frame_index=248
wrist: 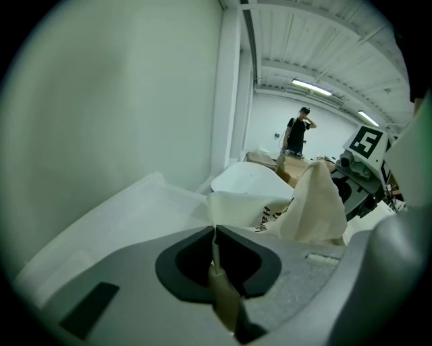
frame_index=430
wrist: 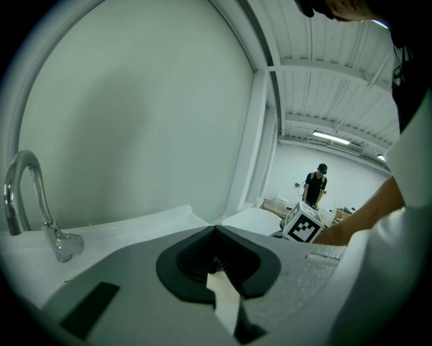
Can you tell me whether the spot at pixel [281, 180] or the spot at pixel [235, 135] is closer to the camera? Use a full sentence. Measured from the camera, the closer of the spot at pixel [281, 180] and the spot at pixel [235, 135] is the spot at pixel [235, 135].
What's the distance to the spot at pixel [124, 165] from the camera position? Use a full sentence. The depth at the spot at pixel [124, 165] is 13.0 in.
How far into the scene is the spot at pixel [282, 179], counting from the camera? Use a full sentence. Looking through the camera, the spot at pixel [282, 179] is about 142.2 in away.
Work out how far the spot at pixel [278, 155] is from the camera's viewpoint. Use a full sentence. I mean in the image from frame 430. Along the camera's viewing axis, the spot at pixel [278, 155] is 147.1 in out.
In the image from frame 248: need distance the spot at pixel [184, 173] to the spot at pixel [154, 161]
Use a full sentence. The estimated distance from the spot at pixel [154, 161] to the spot at pixel [184, 173] is 11.1 in.
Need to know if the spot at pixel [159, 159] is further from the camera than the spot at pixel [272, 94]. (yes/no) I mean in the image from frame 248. No
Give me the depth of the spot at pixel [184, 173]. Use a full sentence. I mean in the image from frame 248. The spot at pixel [184, 173] sits 27.6 in from the camera.
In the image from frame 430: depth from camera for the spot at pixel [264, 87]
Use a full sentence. The distance from the camera to the spot at pixel [264, 87] is 42.3 in.
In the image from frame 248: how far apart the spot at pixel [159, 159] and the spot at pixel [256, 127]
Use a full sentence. The real-world distance between the spot at pixel [159, 159] and the spot at pixel [256, 127] is approximately 159.4 in.
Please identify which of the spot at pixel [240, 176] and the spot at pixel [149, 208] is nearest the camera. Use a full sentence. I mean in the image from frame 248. Comparing the spot at pixel [240, 176] with the spot at pixel [149, 208], the nearer to the camera is the spot at pixel [149, 208].
